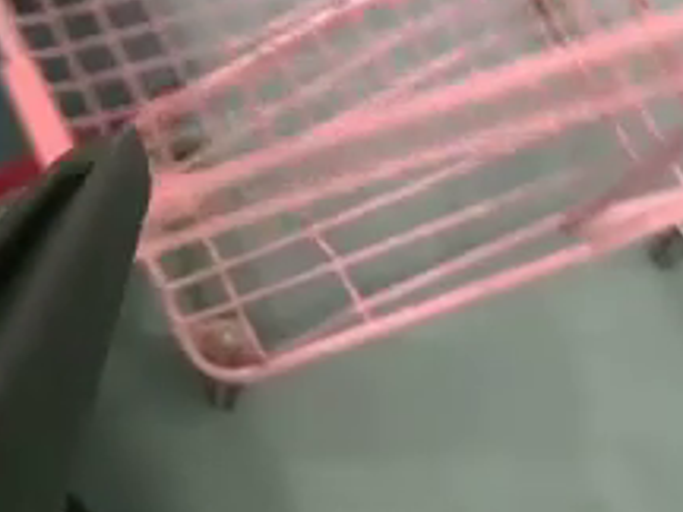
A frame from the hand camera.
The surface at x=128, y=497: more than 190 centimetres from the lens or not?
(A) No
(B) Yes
A
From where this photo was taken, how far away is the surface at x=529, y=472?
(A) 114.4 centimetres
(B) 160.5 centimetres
A
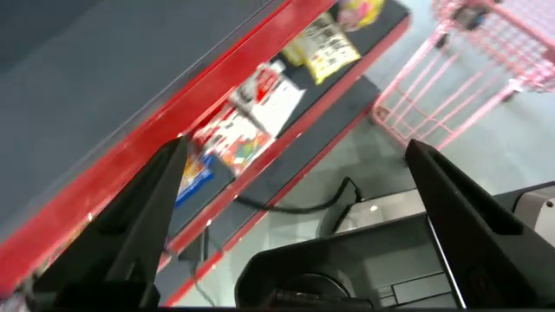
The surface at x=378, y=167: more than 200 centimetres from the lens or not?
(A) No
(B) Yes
A
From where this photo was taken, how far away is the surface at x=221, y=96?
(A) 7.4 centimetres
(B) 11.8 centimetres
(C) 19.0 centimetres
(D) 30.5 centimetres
D
